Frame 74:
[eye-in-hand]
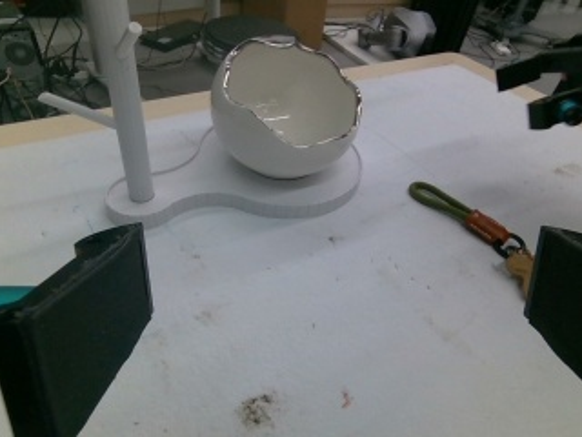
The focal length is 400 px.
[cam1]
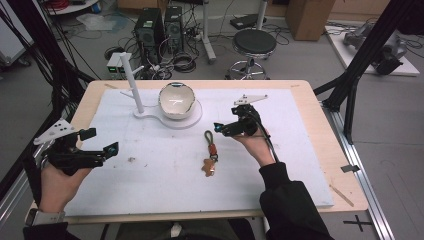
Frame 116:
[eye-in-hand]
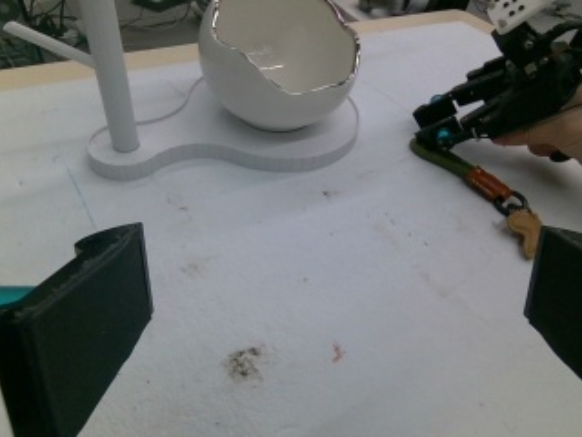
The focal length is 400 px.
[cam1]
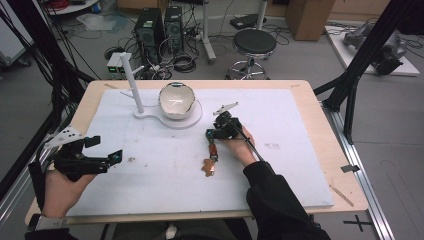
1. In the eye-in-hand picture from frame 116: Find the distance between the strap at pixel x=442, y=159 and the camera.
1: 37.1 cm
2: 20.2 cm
1
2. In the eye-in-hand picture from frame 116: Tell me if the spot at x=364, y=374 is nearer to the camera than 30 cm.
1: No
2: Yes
2
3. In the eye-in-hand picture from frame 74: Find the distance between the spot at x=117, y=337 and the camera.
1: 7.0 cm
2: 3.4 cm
1
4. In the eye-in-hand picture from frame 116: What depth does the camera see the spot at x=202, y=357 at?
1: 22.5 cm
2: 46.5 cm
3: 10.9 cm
1
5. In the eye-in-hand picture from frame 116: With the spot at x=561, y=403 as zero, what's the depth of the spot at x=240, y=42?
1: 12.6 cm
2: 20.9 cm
1
